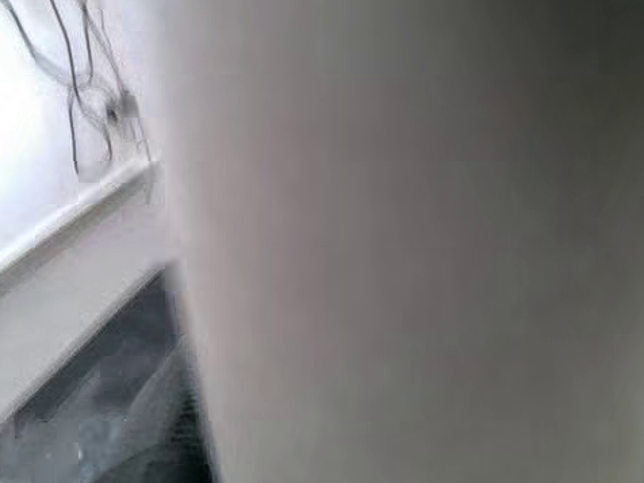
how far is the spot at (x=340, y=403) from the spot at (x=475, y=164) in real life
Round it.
Roughly 1 in.
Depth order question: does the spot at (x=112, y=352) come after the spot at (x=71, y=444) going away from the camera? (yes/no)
yes
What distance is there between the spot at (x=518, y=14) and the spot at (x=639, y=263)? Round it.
1 in or so.
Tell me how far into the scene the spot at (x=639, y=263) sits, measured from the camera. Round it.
It's about 2 in away.
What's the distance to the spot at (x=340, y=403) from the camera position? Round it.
About 2 in from the camera.
